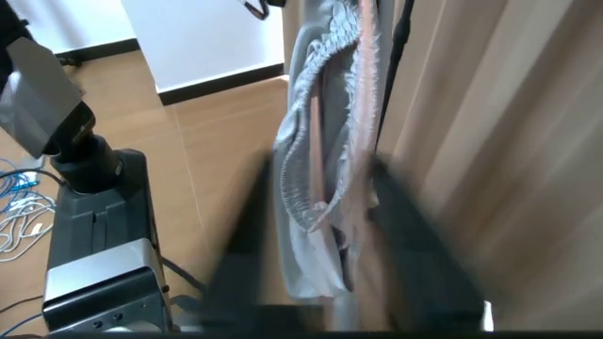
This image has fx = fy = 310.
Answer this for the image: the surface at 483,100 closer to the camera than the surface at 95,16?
Yep.
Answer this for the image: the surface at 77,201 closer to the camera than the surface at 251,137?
Yep.
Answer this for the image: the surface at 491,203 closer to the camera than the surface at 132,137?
Yep.
